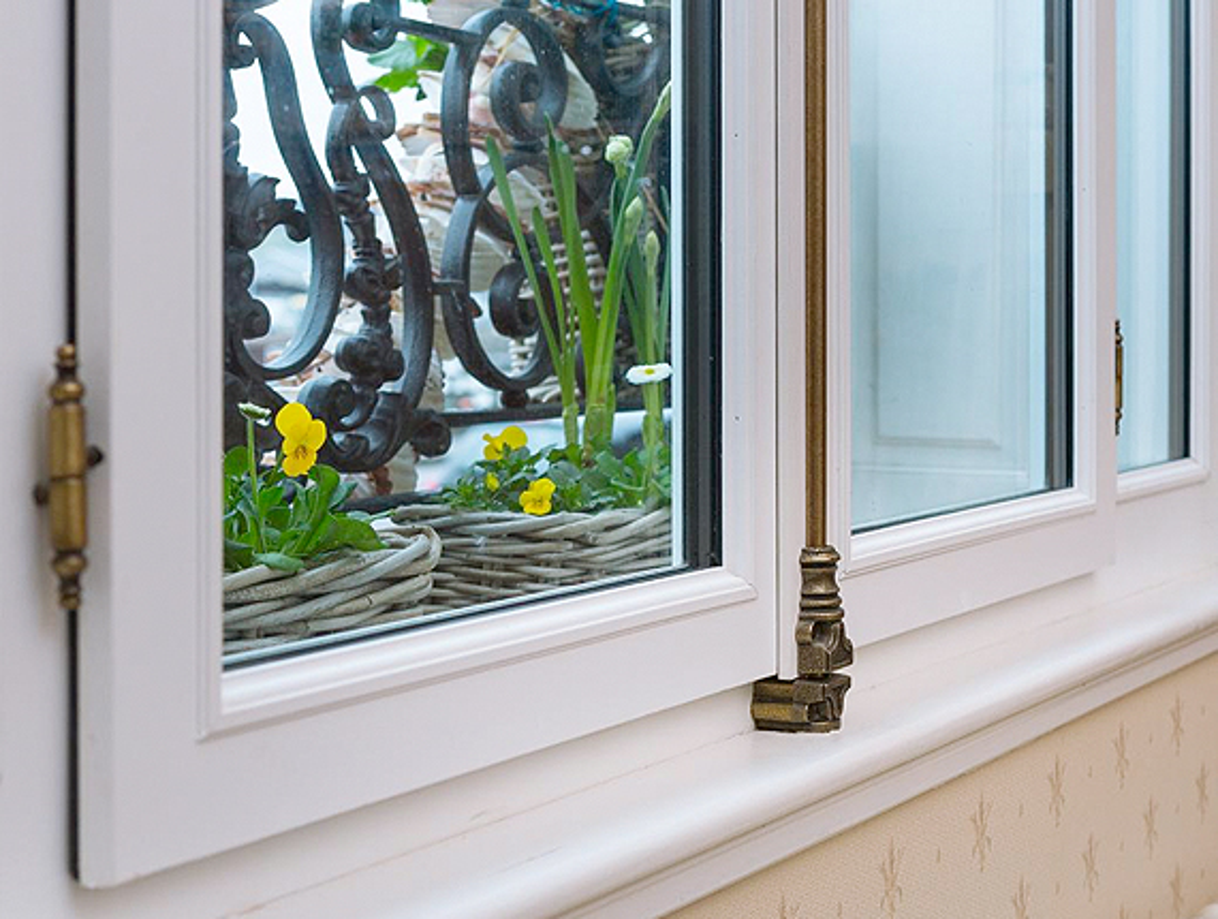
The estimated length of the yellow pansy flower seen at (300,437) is 0.05 meters.
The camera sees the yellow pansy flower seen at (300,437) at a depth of 1.73 meters.
